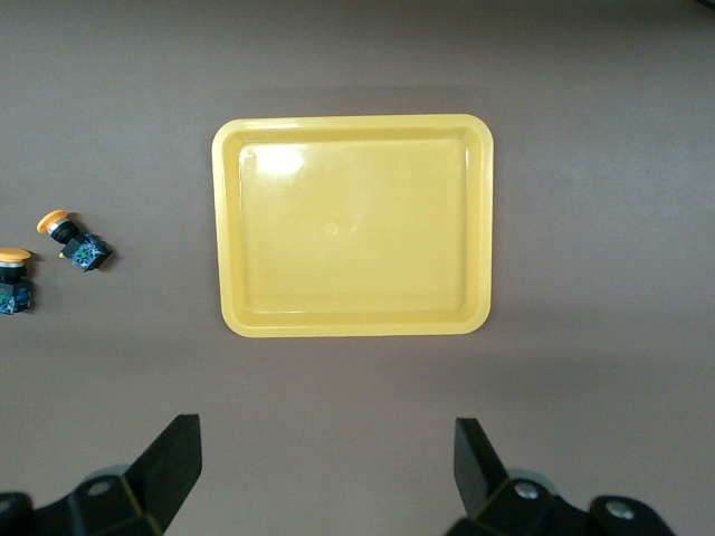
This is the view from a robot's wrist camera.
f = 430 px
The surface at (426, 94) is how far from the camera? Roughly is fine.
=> Roughly 528 millimeters.
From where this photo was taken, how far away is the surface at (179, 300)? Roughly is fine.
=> Roughly 566 millimeters.
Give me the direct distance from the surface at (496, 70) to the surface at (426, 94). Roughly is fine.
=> Roughly 90 millimeters.
